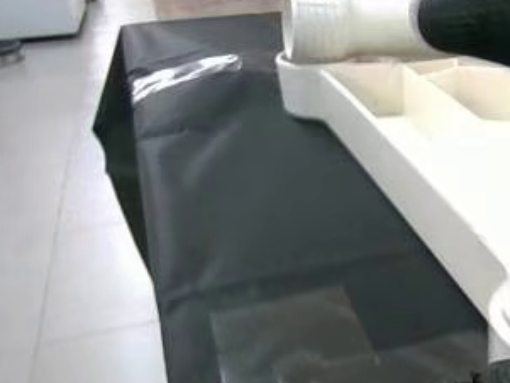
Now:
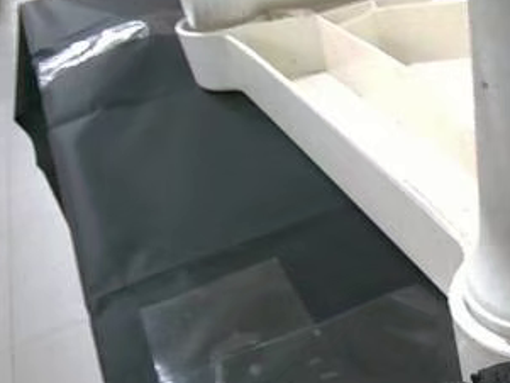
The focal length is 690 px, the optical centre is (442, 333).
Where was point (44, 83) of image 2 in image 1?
[137, 99]
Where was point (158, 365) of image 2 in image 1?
[222, 368]
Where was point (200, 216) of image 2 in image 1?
[273, 237]
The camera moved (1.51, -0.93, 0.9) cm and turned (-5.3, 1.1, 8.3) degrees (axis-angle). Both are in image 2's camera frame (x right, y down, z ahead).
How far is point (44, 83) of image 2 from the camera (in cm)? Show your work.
Match in image 1: (137, 99)
Lens distortion: too large to triangulate
Depth: about 46.2 cm
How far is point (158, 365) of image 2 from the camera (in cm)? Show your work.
Match in image 1: (222, 368)
Lens distortion: small
Corrected for the turn = (222, 368) rotated by (5.3, -1.1, -8.3) degrees = (211, 337)
Parallax in x = 211 - 158 = 53 px
Pixels from centre = 211 - 442 = -231 px
Depth = (focal length * move right - pixels from centre * move ahead) / parallax = (690 * 1.51 - (-231) * 0.9) / 53 = (1041.9 - (-207.9)) / 53 = 1249.8 / 53 = 23.6 cm
